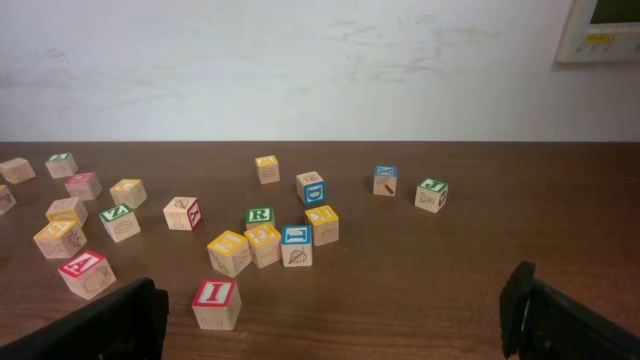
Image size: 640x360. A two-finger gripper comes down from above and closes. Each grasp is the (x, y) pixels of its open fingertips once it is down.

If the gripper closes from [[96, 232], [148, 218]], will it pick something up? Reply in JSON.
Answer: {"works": true}

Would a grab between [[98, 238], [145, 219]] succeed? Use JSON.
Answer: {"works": true}

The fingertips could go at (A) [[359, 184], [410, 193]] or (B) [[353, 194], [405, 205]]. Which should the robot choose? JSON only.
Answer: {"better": "A", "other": "misses"}

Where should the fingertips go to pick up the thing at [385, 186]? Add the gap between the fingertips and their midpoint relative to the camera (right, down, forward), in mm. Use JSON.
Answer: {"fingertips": [[359, 182], [411, 193]], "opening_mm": 75, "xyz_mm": [95, 12, 458]}

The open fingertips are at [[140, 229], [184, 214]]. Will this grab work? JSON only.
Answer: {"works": false, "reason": "finger_hits_object"}

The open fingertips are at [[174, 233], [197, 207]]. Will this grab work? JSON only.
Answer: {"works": true}

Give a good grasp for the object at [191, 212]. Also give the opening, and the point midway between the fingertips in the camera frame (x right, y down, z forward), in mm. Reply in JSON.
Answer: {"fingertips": [[161, 221], [210, 215]], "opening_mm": 61, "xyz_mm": [-167, 50, 411]}

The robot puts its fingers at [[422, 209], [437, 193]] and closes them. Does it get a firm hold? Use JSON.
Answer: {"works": true}

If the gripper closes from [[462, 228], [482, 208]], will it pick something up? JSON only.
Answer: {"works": false, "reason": "misses"}

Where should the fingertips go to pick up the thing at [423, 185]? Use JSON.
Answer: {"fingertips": [[414, 192], [450, 211]]}

